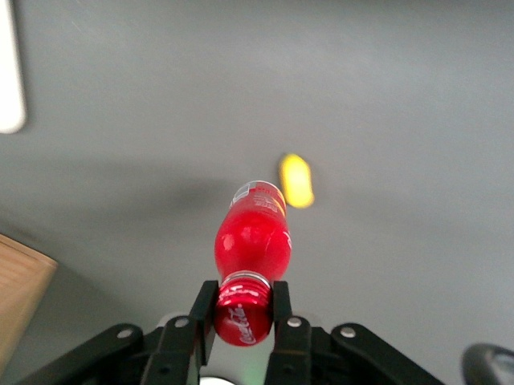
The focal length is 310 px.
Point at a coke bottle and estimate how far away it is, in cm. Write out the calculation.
Pixel: (252, 245)
Edges: (216, 263), (287, 263)
Apparent size = 287 - 216 = 71 px
Physical size: about 4.4 cm
Depth = focal length * physical size / apparent size = 310 * 4.4 / 71 = 19.2 cm
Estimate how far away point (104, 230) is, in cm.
54.2
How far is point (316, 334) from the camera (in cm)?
10.8
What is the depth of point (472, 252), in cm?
59.3
